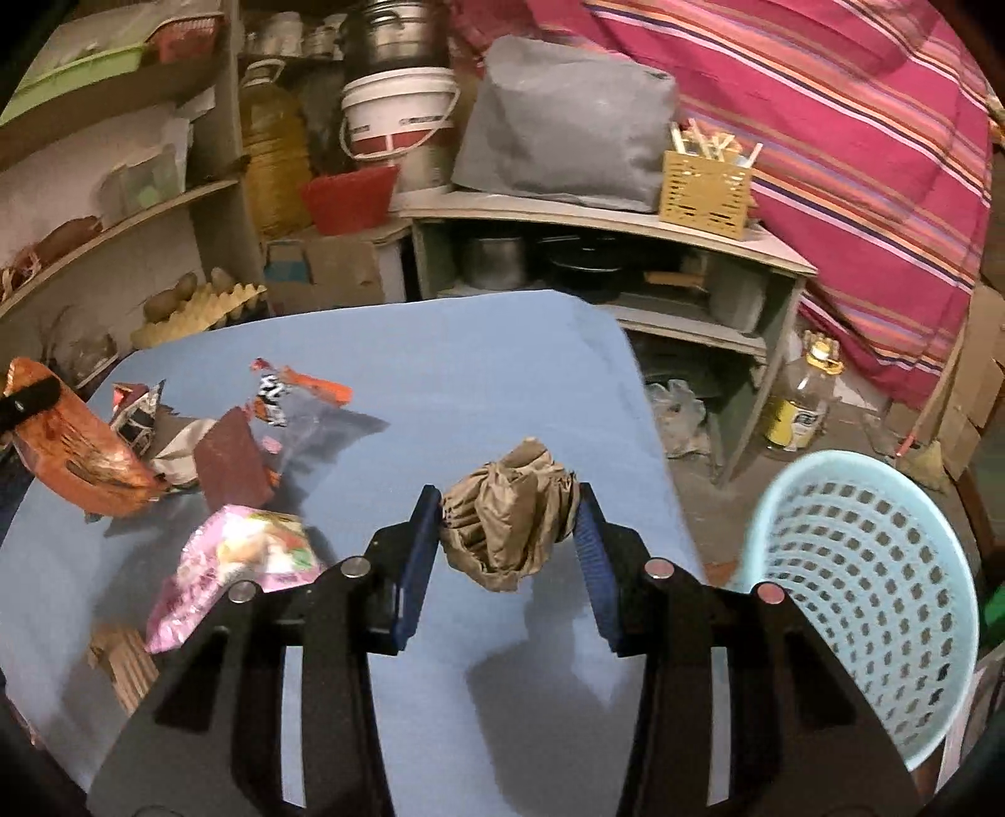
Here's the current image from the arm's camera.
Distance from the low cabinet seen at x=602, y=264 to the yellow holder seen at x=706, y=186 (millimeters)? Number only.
262
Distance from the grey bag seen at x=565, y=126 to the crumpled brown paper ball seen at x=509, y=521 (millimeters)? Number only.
717
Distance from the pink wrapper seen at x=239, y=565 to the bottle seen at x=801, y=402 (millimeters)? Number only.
1093
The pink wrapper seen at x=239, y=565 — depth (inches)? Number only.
5.8
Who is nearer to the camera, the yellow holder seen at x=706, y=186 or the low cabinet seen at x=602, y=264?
yellow holder
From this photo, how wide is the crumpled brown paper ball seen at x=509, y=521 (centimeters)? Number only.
4.8
